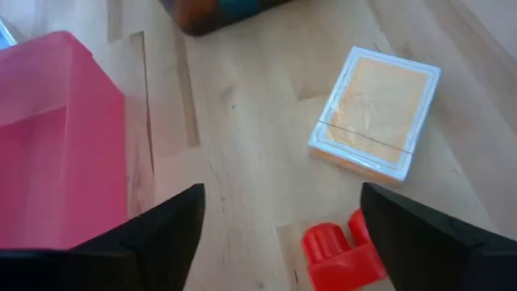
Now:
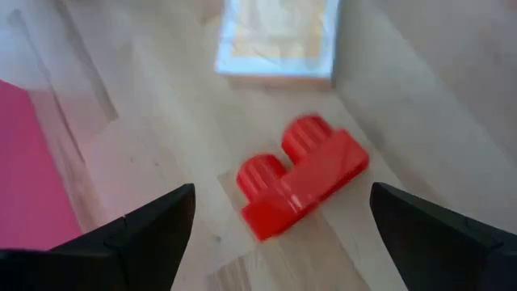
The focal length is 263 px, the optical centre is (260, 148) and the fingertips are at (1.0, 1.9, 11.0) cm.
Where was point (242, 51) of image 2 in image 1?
[336, 136]
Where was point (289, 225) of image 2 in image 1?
out of view
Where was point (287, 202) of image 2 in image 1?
[349, 277]
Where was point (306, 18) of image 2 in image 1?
[394, 133]
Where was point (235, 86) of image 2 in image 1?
[314, 156]
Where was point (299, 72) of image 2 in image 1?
[379, 169]
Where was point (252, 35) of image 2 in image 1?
[347, 127]
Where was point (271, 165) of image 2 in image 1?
[337, 237]
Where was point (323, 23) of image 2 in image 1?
[406, 140]
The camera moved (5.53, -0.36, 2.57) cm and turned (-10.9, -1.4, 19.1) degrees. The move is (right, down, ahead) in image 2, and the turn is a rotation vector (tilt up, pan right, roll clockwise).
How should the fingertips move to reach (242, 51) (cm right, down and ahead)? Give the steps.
Same point in image 1: (336, 136)
Lens distortion: small
Corrected for the turn = (336, 136) rotated by (10.9, 1.4, -19.1) degrees = (329, 59)
Shift in x = 329 − 242 = 87 px
Pixels from centre = 329 − 260 = 69 px
Depth = (focal length × move right − pixels from centre × move ahead) / shift = (263 × 5.53 − 69 × 2.57) / 87 = (1454.39 − 177.33) / 87 = 1277.06 / 87 = 14.7 cm
Right of the camera = (x − centre x) × depth / focal length = (242 − 260) × 14.7 / 263 = -1.0 cm
Down from the camera = (y − centre y) × depth / focal length = (51 − 148) × 14.7 / 263 = -5.4 cm
From the fingertips = (right, down, depth) − fingertips = (-1.0, -5.4, 14.7) − (1.0, 1.9, 11.0) = (-2.0, -7.3, 3.7) cm
Is that point where the fingertips would close? no
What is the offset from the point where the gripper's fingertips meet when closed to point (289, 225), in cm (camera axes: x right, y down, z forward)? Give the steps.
Same point in image 1: out of view, so can't triangulate
Depth by eye ≈ 13.4 cm
Right of the camera = (x − centre x) × depth / focal length = (289 − 260) × 13.4 / 263 = 1.5 cm
Down from the camera = (y − centre y) × depth / focal length = (225 − 148) × 13.4 / 263 = 3.9 cm
From the fingertips = (right, down, depth) − fingertips = (1.5, 3.9, 13.4) − (1.0, 1.9, 11.0) = (0.5, 2.0, 2.4) cm
Is that point where the fingertips would close? no
